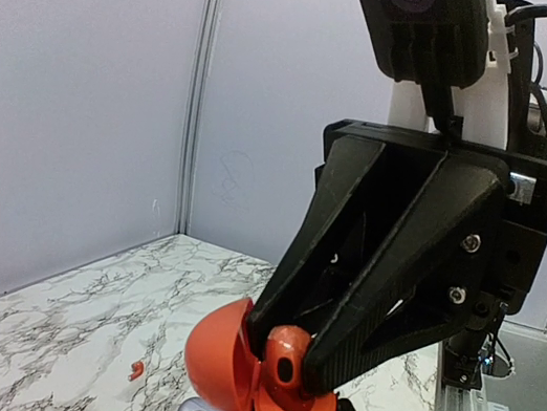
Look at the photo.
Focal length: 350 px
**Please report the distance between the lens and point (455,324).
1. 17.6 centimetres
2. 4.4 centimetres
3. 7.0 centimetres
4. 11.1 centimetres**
4

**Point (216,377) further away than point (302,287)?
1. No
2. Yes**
1

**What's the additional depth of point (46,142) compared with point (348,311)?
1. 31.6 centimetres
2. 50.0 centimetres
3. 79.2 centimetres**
2

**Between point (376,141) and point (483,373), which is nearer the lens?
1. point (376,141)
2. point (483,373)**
1

